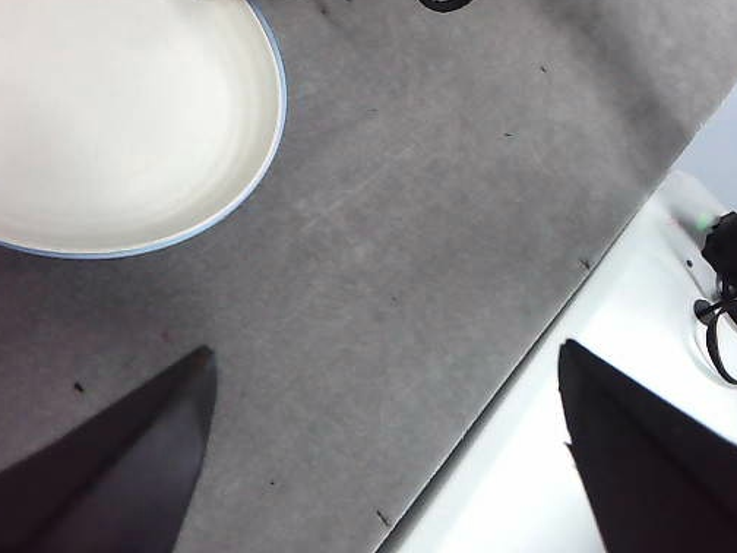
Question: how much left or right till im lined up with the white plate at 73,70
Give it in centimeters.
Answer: Looks like 15.6 cm left.

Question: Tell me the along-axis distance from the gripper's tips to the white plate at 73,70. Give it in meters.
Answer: 0.225 m more.

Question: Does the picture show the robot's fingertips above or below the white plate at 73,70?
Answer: In the picture, the robot's fingertips are below the white plate at 73,70.

